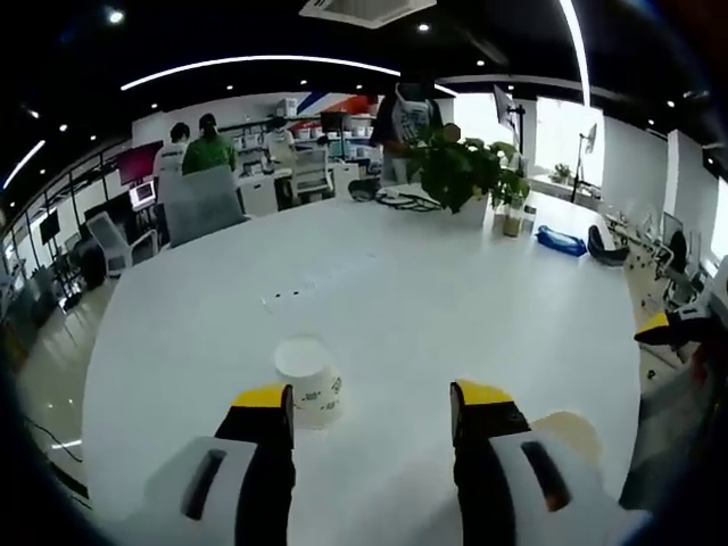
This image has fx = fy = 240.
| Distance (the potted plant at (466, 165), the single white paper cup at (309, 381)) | 60 cm. |
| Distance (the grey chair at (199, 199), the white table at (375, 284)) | 119 cm. |
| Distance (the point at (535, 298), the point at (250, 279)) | 57 cm. |
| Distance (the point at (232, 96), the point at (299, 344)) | 542 cm. |
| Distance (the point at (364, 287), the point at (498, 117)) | 187 cm. |
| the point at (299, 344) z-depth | 21 cm. |
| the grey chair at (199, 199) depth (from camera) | 103 cm. |
